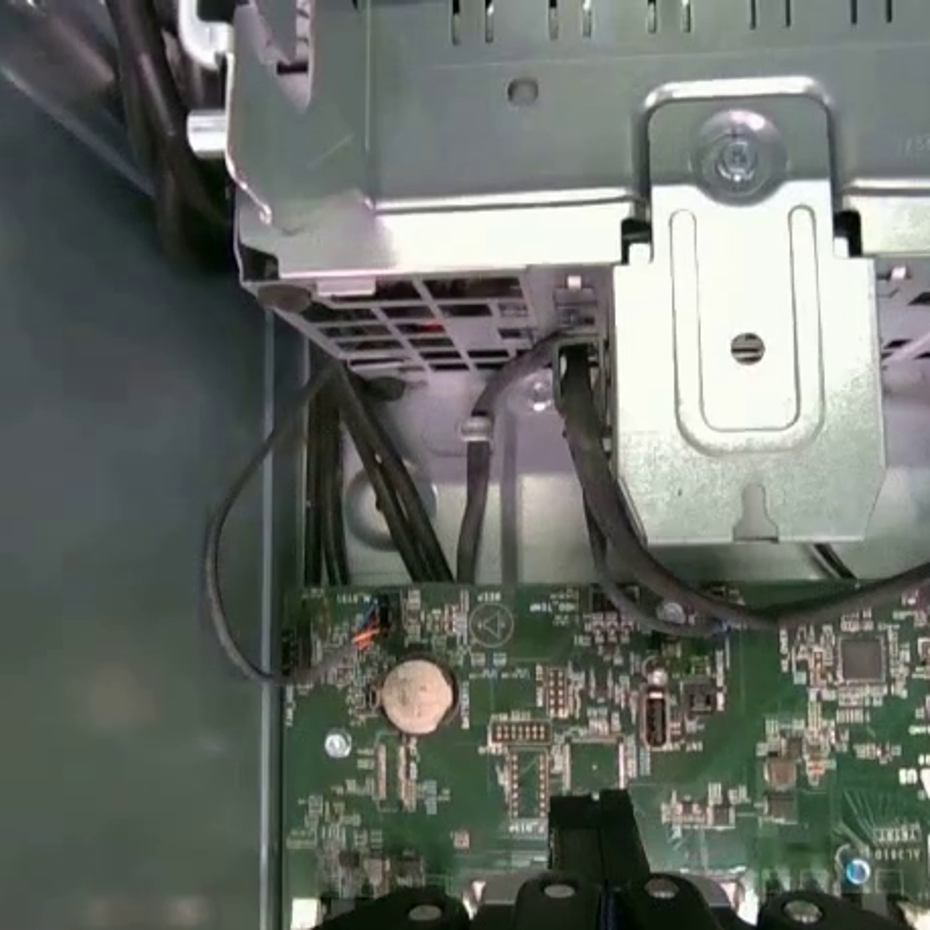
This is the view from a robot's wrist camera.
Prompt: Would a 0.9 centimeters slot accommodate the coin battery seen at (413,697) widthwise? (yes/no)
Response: No

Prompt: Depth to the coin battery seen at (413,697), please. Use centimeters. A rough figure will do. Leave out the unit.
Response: 22

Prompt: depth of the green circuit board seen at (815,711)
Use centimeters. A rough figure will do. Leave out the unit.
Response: 22

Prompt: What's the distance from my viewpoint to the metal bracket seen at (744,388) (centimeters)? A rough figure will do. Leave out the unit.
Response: 15

